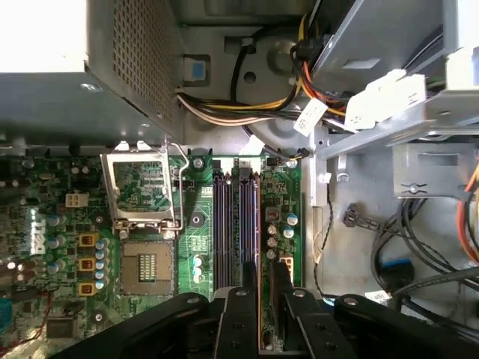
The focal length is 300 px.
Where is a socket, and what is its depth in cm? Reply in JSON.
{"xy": [146, 265], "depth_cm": 22.6}
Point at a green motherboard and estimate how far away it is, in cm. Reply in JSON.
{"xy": [68, 247], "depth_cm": 22.7}
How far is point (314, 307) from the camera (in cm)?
10.8
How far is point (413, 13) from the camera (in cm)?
12.1
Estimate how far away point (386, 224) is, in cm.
23.7
